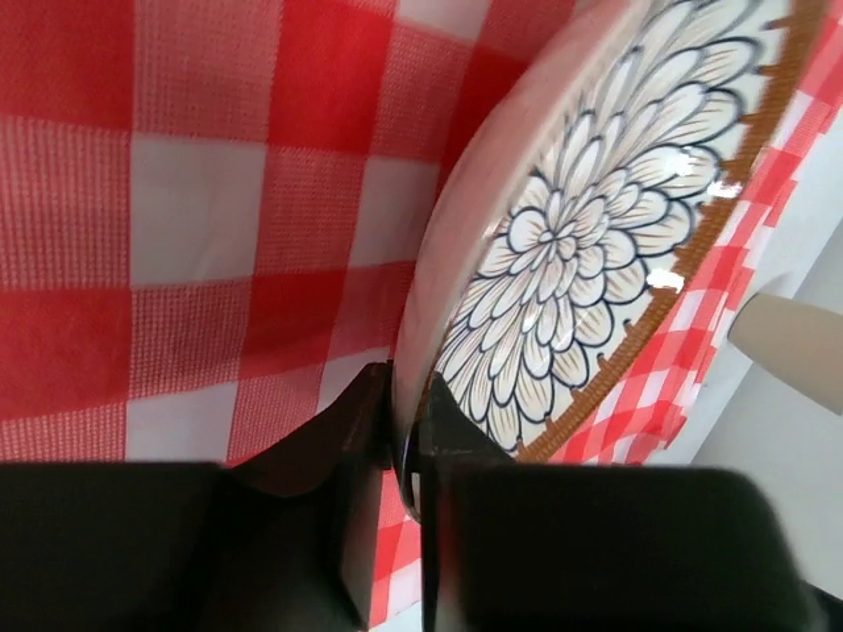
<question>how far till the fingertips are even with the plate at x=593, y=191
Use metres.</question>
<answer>0.077 m forward.</answer>
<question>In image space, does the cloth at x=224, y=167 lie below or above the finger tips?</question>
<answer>In the frame, the cloth at x=224, y=167 is above the finger tips.</answer>
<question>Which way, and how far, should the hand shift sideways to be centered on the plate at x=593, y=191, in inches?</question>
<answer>From here, 2.7 in right.</answer>
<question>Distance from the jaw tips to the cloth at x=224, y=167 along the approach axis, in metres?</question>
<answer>Close to 0.014 m.</answer>
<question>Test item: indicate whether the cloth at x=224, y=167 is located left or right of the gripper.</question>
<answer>Left!</answer>
